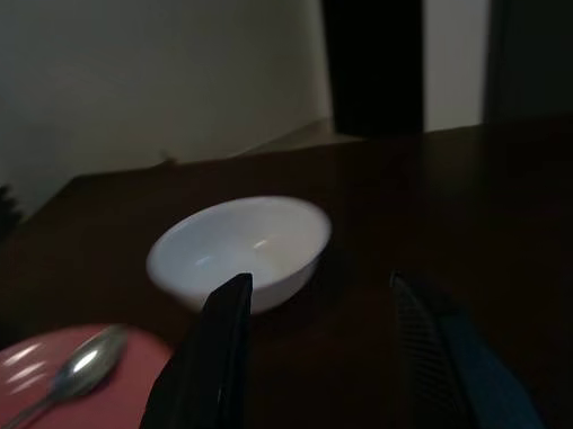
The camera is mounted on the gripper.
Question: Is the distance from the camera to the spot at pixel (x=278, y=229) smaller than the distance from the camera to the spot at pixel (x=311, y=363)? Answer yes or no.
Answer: no

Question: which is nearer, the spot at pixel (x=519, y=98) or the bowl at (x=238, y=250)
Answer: bowl at (x=238, y=250)

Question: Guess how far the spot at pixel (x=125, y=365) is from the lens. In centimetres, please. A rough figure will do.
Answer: 31

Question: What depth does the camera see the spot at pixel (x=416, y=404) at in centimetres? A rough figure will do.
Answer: 9

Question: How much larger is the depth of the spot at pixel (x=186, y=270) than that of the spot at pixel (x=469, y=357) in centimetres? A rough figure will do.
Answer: 31

